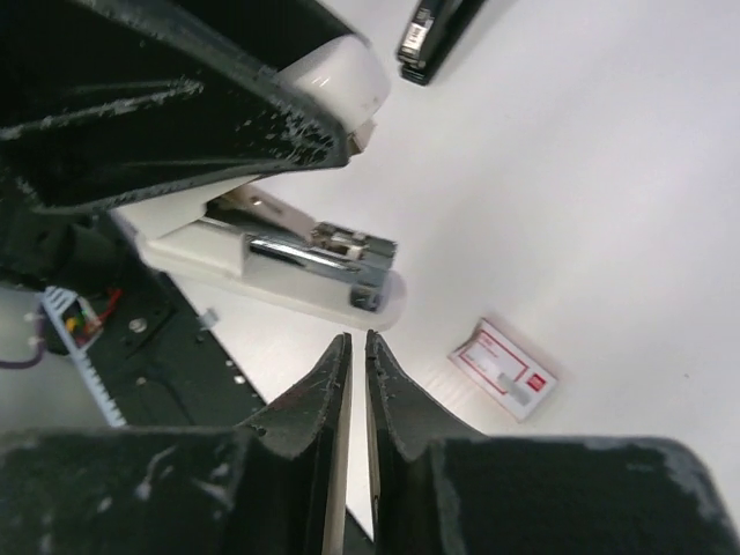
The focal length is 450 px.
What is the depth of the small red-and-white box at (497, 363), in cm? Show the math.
Physical size ≈ 6.2 cm
Edges: (471, 340), (540, 401)
Size in pixels = √((540 − 471)² + (401 − 340)²) = 92 px
Distance = focal length × physical size / size in pixels = 450 × 6.2 / 92 = 30.3 cm
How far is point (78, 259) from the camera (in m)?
0.402
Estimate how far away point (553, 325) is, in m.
0.326
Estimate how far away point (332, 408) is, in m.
0.086
